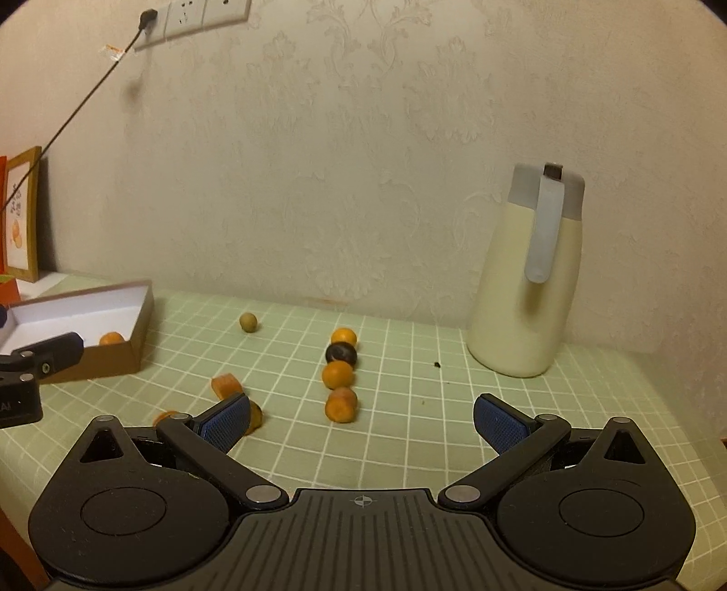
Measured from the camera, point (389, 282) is 53.6 centimeters away.
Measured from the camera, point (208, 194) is 51.6 centimeters away.
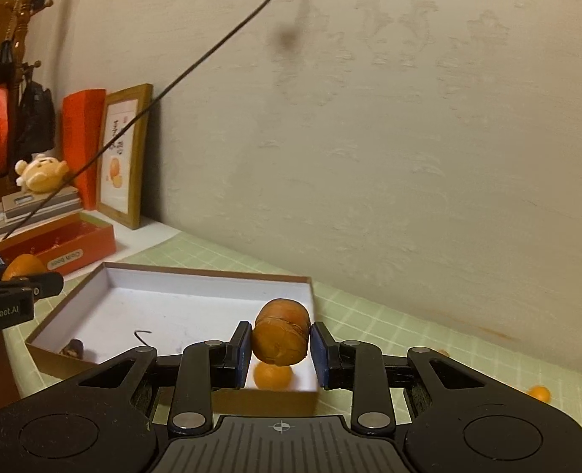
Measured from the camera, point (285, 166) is 52.2 centimeters away.
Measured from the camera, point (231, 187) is 59.9 centimeters away.
